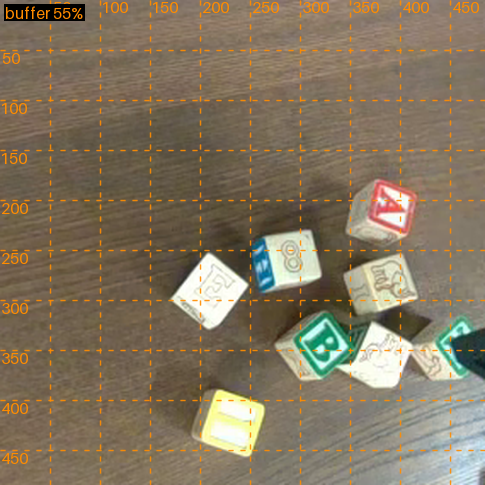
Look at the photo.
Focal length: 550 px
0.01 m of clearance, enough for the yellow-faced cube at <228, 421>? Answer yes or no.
no

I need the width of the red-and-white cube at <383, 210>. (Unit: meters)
approximately 0.041 m

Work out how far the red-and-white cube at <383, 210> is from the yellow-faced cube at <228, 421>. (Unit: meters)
approximately 0.165 m

